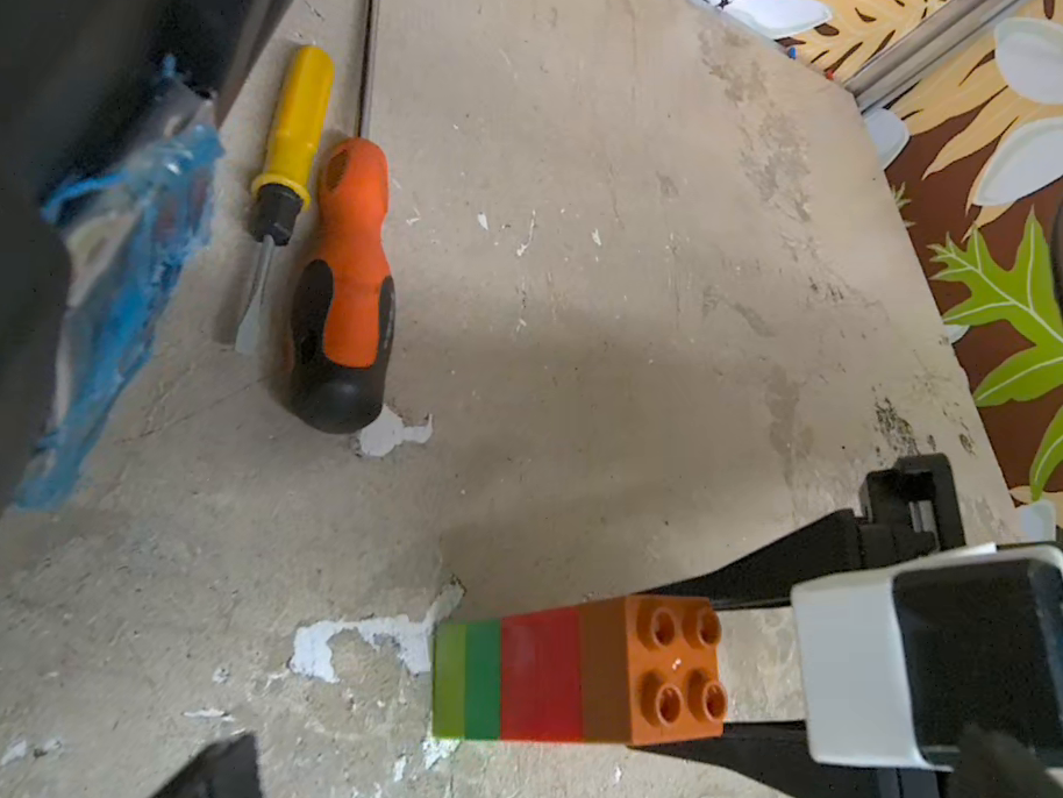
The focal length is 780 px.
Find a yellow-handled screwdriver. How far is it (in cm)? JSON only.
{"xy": [295, 134], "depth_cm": 28.3}
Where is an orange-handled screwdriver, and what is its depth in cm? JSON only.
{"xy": [342, 293], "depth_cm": 25.2}
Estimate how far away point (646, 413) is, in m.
0.377
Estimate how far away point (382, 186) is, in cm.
29.2
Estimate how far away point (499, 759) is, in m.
0.260
